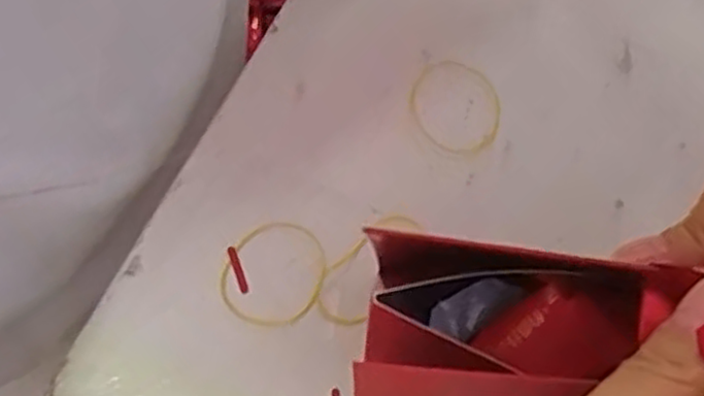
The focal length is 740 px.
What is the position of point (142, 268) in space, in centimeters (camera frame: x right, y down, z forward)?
(-8.0, 2.7, 28.2)

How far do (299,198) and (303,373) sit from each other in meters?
0.069

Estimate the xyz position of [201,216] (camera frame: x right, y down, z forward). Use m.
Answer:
(-0.059, 0.007, 0.289)

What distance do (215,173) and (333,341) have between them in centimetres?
8.4

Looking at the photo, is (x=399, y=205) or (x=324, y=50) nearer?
(x=399, y=205)

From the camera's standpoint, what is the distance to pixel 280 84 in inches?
12.42

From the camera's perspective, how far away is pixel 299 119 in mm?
308

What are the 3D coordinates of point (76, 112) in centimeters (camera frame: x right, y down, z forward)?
(-10.0, -3.1, 26.8)

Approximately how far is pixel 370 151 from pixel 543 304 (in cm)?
11.5

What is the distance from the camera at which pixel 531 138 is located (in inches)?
11.69

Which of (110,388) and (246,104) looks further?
(246,104)

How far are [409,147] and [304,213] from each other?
0.165ft

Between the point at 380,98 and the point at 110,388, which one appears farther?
the point at 380,98

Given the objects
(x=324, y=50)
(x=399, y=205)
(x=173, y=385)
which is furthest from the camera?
(x=324, y=50)

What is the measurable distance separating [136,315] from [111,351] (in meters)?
0.015

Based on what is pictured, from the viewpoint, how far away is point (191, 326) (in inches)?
10.70

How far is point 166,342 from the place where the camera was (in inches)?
10.59

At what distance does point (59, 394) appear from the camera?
0.860ft

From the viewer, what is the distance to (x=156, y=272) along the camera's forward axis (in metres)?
0.280

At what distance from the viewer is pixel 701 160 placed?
0.289 meters

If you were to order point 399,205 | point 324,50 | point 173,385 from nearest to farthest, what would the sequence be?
point 173,385
point 399,205
point 324,50

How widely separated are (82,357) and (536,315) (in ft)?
0.537

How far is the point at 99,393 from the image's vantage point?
10.29 inches
